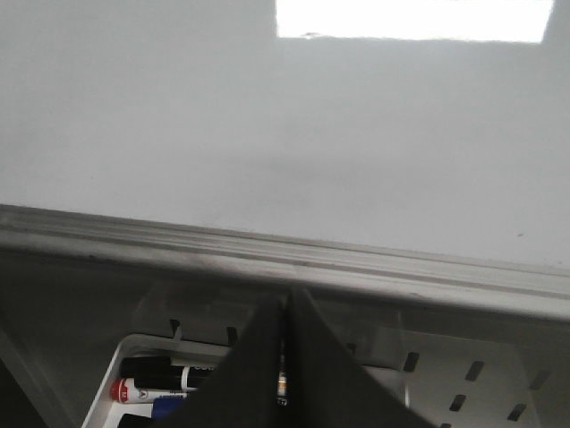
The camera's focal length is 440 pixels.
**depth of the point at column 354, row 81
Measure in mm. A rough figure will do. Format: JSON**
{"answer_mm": 190}

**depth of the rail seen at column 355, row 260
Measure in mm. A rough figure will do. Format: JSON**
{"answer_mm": 190}

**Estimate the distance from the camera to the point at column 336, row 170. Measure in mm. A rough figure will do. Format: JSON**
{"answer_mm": 192}

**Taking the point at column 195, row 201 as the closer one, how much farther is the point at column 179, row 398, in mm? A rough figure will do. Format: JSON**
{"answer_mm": 93}

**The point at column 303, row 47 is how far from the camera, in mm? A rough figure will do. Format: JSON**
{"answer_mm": 193}

